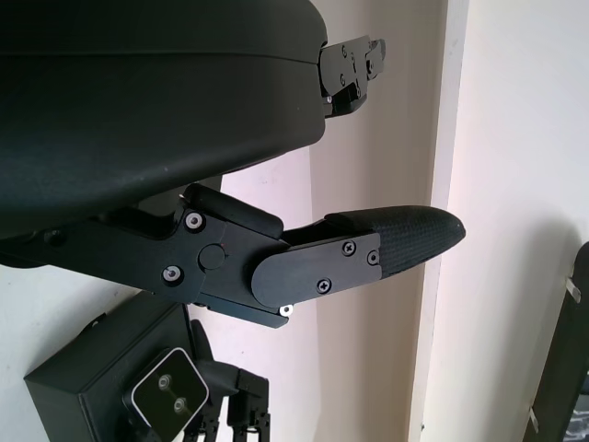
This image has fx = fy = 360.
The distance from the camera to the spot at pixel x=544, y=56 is 216 mm.
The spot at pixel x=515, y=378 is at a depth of 314 mm.
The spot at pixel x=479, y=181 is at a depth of 251 mm.
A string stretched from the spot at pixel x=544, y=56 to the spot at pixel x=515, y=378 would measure 261 mm.
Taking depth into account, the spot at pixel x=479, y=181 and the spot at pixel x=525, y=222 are 46 mm apart.
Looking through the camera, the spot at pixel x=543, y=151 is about 236 mm away.
